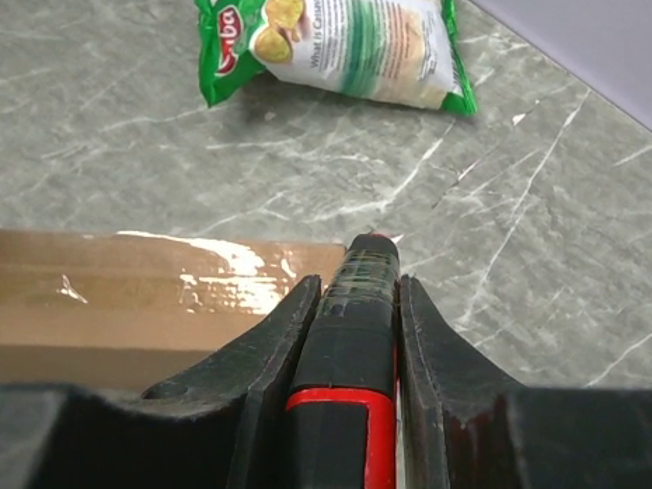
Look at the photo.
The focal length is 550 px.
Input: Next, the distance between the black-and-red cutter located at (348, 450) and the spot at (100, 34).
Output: 607 millimeters
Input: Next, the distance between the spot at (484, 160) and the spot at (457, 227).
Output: 80 millimeters
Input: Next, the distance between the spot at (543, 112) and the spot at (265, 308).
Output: 407 millimeters
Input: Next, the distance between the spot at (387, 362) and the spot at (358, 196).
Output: 415 millimeters
